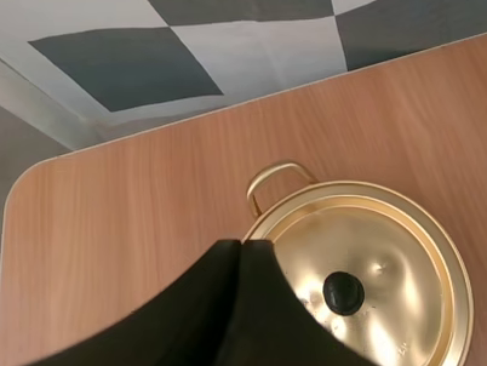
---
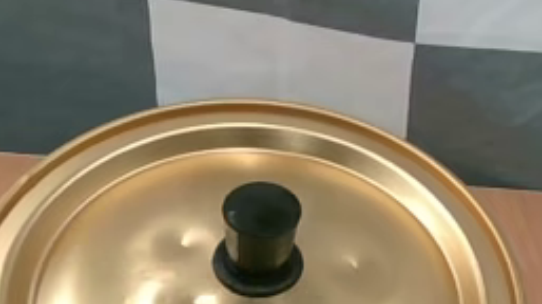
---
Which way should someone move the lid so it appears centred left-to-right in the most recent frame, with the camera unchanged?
Right

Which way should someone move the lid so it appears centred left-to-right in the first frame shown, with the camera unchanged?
Left

